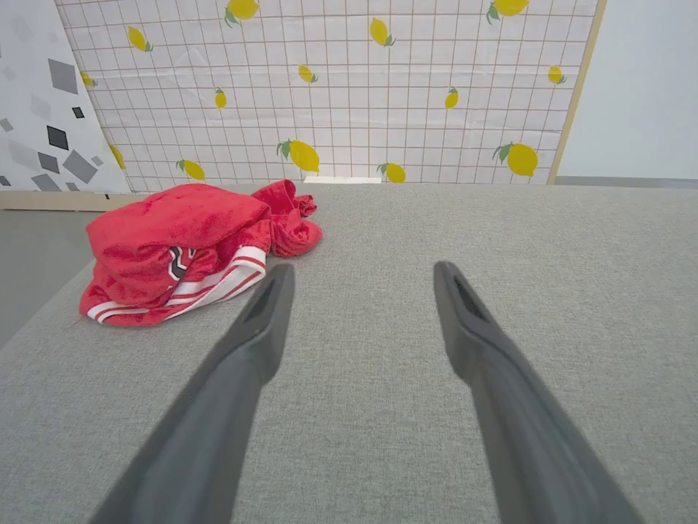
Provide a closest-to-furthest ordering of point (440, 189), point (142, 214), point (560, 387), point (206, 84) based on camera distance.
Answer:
point (560, 387), point (142, 214), point (440, 189), point (206, 84)

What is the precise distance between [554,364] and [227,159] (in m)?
0.964

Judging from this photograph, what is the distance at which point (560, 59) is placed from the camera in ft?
2.512

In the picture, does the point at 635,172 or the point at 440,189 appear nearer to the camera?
the point at 440,189

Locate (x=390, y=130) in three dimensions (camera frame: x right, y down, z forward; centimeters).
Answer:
(10.7, -34.2, 90.1)

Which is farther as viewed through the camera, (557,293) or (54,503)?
(557,293)

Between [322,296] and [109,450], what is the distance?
0.171m

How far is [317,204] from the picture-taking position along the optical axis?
1.391ft

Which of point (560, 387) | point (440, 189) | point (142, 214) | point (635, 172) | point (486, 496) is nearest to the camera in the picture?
point (486, 496)

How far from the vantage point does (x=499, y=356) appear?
7.3cm

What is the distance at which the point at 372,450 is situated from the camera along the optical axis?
0.668ft

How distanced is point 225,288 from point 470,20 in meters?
0.799

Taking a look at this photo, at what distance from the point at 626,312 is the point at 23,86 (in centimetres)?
136.8

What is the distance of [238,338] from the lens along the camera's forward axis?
0.080 metres

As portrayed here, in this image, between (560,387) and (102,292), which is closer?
(560,387)

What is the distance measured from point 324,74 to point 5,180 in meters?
1.124

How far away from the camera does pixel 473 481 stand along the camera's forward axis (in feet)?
0.624

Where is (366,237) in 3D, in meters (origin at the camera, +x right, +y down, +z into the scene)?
(0.018, -0.026, 0.357)

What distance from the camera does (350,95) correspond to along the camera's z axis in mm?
858

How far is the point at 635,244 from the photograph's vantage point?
33.4 centimetres

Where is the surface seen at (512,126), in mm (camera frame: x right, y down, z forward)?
(410, -340, 866)

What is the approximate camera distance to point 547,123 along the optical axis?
0.852 m

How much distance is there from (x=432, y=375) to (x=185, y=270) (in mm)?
198
